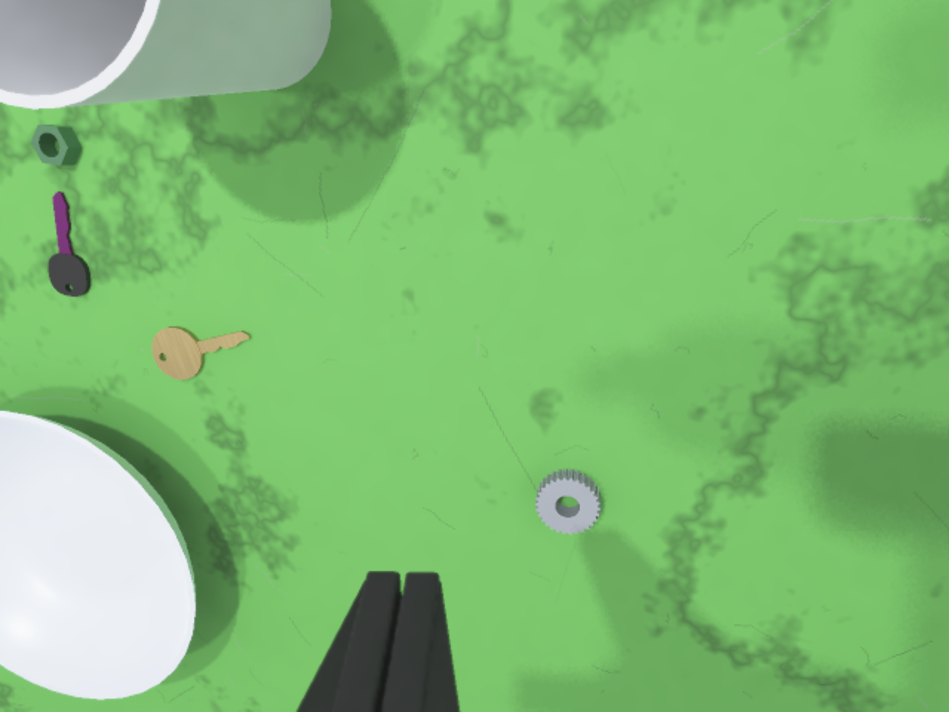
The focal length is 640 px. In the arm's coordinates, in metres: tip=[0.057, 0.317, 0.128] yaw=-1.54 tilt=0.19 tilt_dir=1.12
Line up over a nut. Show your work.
Nut: at (49, 149)
Going straight down, the gripper lands at: (512, 355)
Gap right in the image ≈ -0.208 m
Gap up in the image ≈ 0.083 m
Image right, in the arm's axes = (cos(yaw), sin(yaw)) = (cos(-1.54), sin(-1.54)) = (0.031, -1.000)
Image up, in the arm's axes = (-sin(yaw), cos(yaw)) = (1.000, 0.031)
Move = gap right × image right + gap up × image up = -0.208 × (0.031, -1.000) + 0.083 × (1.000, 0.031) = (0.077, 0.211) m
New position = tip + move = (0.057, 0.317) + (0.077, 0.211) = (0.134, 0.528) m
Length of the move = √(0.077² + 0.211²) = 0.225 m
Lined up already (within 0.02 m)? 0.225 ≥ 0.02, so no
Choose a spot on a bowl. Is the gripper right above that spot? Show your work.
Bowl: at (86, 565)
Going straight down, the gripper lands at: (512, 355)
Gap right in the image ≈ -0.237 m
Gap up in the image ≈ -0.138 m
Image right, in the arm's axes = (cos(yaw), sin(yaw)) = (cos(-1.54), sin(-1.54)) = (0.031, -1.000)
Image up, in the arm's axes = (-sin(yaw), cos(yaw)) = (1.000, 0.031)
Move = gap right × image right + gap up × image up = -0.237 × (0.031, -1.000) + (-0.138) × (1.000, 0.031) = (-0.145, 0.233) m
New position = tip + move = (0.057, 0.317) + (-0.145, 0.233) = (-0.088, 0.550) m
Length of the move = √((-0.145)² + 0.233²) = 0.274 m
Lined up (within 0.02 m)? 0.274 ≥ 0.02, so no
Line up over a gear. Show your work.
Gear: at (564, 513)
Going straight down, the gripper lands at: (512, 355)
Gap right in the image ≈ 0.025 m
Gap up in the image ≈ -0.071 m
Image right, in the arm's axes = (cos(yaw), sin(yaw)) = (cos(-1.54), sin(-1.54)) = (0.031, -1.000)
Image up, in the arm's axes = (-sin(yaw), cos(yaw)) = (1.000, 0.031)
Move = gap right × image right + gap up × image up = 0.025 × (0.031, -1.000) + (-0.071) × (1.000, 0.031) = (-0.070, -0.027) m
New position = tip + move = (0.057, 0.317) + (-0.070, -0.027) = (-0.013, 0.290) m
Length of the move = √((-0.070)² + (-0.027)²) = 0.075 m
Lined up already (within 0.02 m)? 0.075 ≥ 0.02, so no
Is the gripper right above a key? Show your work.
Key: at (189, 350)
Going straight down, the gripper lands at: (512, 355)
Gap right in the image ≈ -0.153 m
Gap up in the image ≈ -0.007 m
Image right, in the arm's axes = (cos(yaw), sin(yaw)) = (cos(-1.54), sin(-1.54)) = (0.031, -1.000)
Image up, in the arm's axes = (-sin(yaw), cos(yaw)) = (1.000, 0.031)
Move = gap right × image right + gap up × image up = -0.153 × (0.031, -1.000) + (-0.007) × (1.000, 0.031) = (-0.012, 0.153) m
New position = tip + move = (0.057, 0.317) + (-0.012, 0.153) = (0.045, 0.470) m
Length of the move = √((-0.012)² + 0.153²) = 0.153 m
Lined up (within 0.02 m)? 0.153 ≥ 0.02, so no
